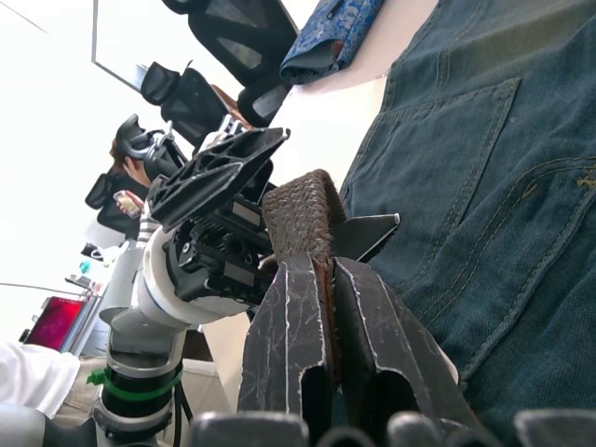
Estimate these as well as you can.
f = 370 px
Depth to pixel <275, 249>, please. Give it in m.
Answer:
roughly 0.134 meters
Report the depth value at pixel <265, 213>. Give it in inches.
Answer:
roughly 5.7 inches
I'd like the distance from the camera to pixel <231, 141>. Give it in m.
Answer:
roughly 0.168 meters
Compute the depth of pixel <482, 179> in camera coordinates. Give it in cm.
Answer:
roughly 24.5 centimeters
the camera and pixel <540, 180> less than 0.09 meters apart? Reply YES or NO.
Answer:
NO
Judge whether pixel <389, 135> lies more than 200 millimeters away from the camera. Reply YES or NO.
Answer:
YES
